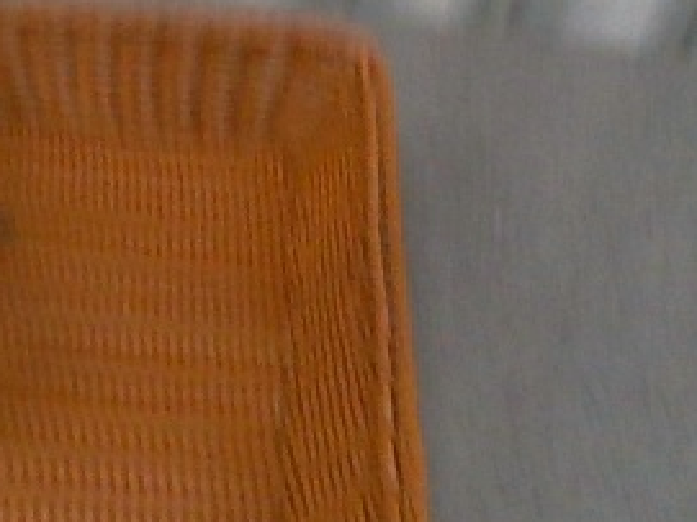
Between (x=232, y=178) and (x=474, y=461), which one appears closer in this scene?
(x=474, y=461)

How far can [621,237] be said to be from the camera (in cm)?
54.2

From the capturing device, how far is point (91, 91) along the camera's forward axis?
509mm

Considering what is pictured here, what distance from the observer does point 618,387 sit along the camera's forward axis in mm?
464

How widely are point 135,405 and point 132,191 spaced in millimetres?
127

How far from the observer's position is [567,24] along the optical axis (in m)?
0.72

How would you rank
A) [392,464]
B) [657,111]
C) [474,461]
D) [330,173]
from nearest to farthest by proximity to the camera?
[392,464] → [474,461] → [330,173] → [657,111]

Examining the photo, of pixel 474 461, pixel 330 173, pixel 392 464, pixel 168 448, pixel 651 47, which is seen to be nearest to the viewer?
pixel 392 464

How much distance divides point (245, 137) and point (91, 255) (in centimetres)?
11.8

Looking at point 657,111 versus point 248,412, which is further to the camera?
point 657,111

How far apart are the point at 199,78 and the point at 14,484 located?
0.23 metres

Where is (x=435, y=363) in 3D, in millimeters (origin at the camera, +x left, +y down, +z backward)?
(-37, 44, -454)

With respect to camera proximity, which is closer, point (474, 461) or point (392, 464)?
point (392, 464)

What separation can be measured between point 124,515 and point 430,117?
12.66 inches

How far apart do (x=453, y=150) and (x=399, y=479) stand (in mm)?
282

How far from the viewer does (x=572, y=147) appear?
0.60 metres

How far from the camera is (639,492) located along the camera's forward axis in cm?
42.4

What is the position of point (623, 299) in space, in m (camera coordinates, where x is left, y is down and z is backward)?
(-0.130, 0.018, -0.507)

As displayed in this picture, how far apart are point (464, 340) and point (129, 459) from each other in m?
0.17

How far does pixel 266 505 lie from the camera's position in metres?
0.37

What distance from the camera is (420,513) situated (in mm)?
321

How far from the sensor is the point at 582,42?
697 mm

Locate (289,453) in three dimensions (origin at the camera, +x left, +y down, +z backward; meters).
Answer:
(0.023, 0.072, -0.389)
